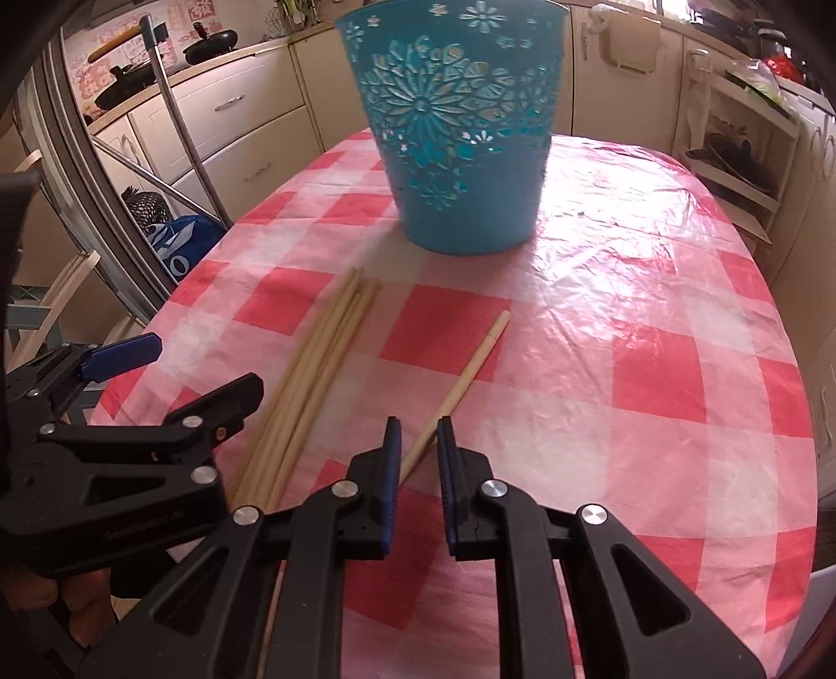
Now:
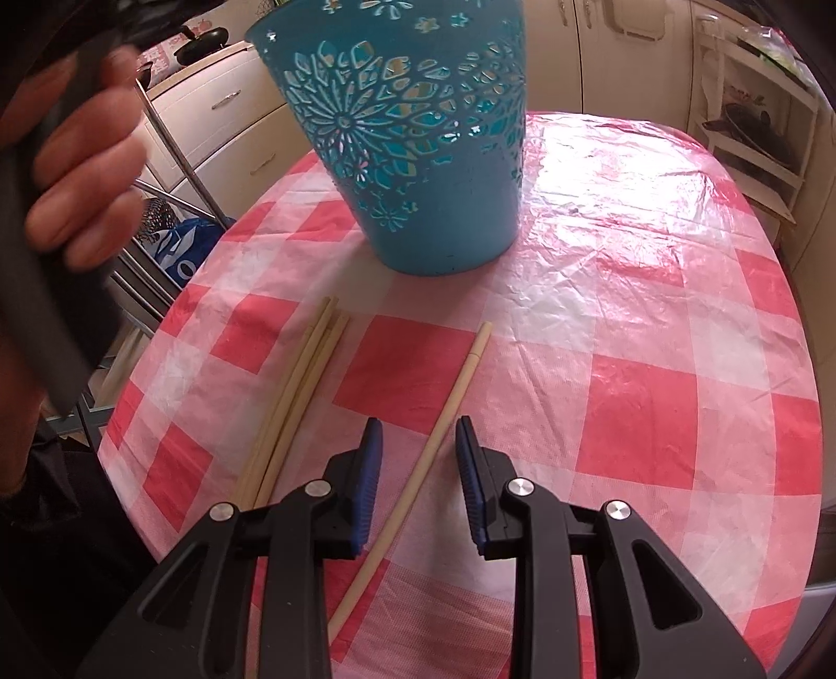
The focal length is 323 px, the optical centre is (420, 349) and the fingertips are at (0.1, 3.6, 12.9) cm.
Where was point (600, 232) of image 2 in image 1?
[604, 231]
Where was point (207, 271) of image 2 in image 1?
[224, 249]
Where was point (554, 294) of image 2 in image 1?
[572, 274]
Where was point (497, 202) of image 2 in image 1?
[528, 194]
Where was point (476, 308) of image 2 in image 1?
[509, 281]
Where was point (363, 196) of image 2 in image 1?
[418, 175]
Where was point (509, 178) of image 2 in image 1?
[538, 175]
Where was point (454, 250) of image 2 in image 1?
[490, 231]
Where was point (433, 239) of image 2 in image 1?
[474, 220]
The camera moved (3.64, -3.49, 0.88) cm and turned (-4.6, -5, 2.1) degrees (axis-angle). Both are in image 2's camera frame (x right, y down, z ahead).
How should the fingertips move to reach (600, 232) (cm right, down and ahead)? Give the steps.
Same point in image 1: (604, 231)
Lens distortion: too large to triangulate
Depth ≈ 17.0 cm
Right of the camera ≈ 11.4 cm
Down from the camera ≈ -7.3 cm
Offset = (right, down, depth) - fingertips = (11.4, -7.3, 17.0) - (0.1, 3.6, 12.9) = (11.3, -10.9, 4.1) cm
Would the fingertips close on that exact spot? no
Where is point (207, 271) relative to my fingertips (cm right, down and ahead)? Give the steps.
Same point in image 1: (224, 249)
Lens distortion: too large to triangulate
Depth ≈ 25.4 cm
Right of the camera ≈ -20.5 cm
Down from the camera ≈ -7.5 cm
Offset = (right, down, depth) - fingertips = (-20.5, -7.5, 25.4) - (0.1, 3.6, 12.9) = (-20.6, -11.1, 12.5) cm
Would the fingertips close on that exact spot? no
